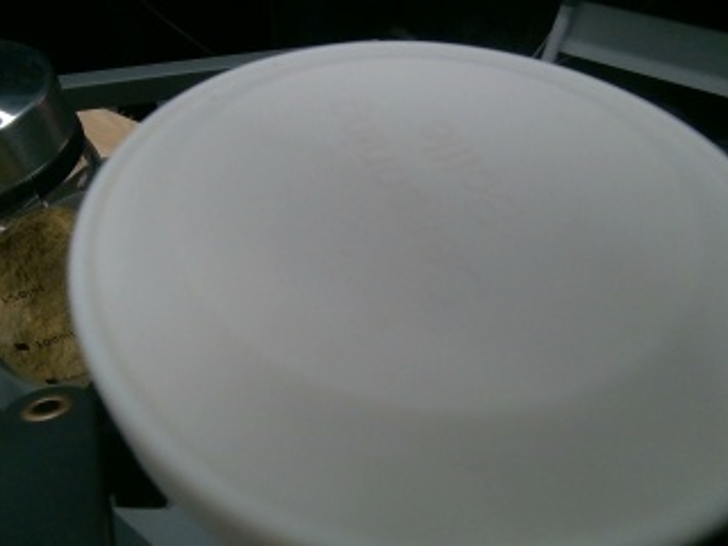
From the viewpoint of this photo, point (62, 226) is 123 mm away.
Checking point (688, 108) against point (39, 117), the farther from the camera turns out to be point (688, 108).
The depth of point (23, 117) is 106 mm.
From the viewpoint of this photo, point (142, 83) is 210 mm away.
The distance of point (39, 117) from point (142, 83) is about 113 mm.
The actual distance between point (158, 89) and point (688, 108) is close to 1948 mm.
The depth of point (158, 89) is 214 mm.
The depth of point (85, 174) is 126 mm.
